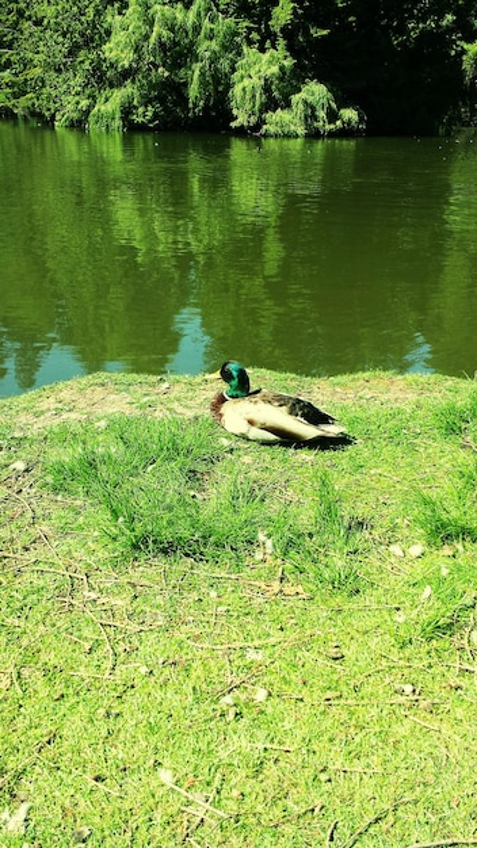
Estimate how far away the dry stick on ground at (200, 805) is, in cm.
231.8
